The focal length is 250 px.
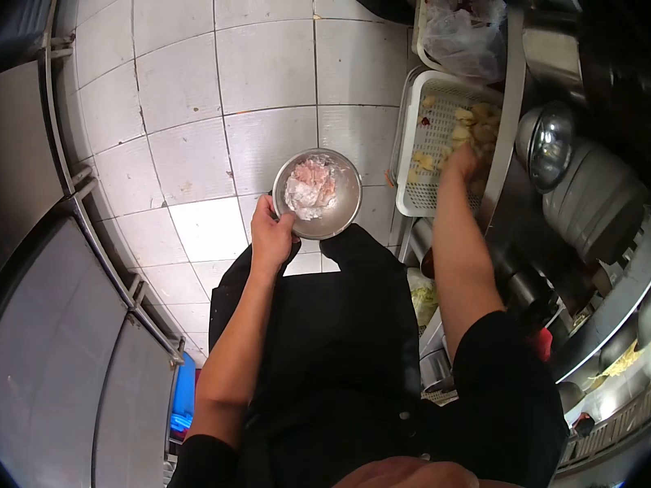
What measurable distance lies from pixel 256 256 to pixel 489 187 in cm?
43.1

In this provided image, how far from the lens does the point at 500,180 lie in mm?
347

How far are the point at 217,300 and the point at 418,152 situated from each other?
61.0 cm

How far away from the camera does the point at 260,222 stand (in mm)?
389

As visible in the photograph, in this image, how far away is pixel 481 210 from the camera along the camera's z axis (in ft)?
1.361

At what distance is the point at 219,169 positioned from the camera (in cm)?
80.4

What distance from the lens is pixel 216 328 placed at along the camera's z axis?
1.470ft

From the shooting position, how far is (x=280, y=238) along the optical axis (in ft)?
1.240

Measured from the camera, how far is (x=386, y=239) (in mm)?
1131

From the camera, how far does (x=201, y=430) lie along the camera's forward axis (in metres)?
0.244

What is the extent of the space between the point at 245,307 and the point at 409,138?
44.5cm

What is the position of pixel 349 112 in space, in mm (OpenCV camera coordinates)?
(83, -437, 747)

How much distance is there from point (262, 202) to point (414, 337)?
1.378 feet

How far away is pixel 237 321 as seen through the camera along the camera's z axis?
36.4 cm

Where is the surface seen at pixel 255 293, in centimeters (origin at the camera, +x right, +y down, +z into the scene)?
(-10.7, 7.6, 37.0)

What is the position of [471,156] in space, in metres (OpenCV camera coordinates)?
(0.337, -0.202, 0.477)

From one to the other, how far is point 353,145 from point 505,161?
572 millimetres

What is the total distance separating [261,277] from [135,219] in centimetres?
89.9
